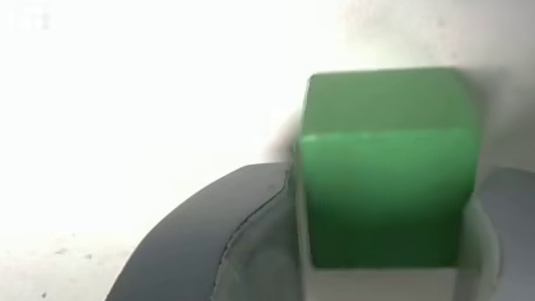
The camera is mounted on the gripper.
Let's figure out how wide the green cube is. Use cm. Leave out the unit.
4
